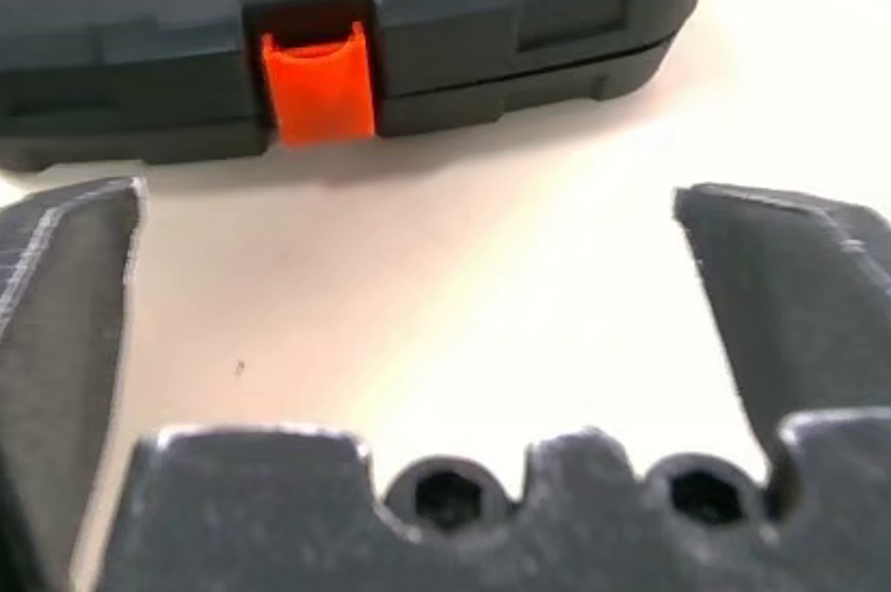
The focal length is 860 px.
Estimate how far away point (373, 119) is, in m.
0.230
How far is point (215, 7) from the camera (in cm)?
21.8
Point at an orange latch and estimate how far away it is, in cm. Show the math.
Position in the image: (318, 83)
Edges: (268, 91), (371, 79)
Apparent size = sqrt((371 - 268)**2 + (91 - 79)**2) = 104 px
True size ~ 2.6 cm
Depth = focal length * true size / apparent size = 860 * 2.6 / 104 = 21.5 cm
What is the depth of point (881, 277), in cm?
6.8
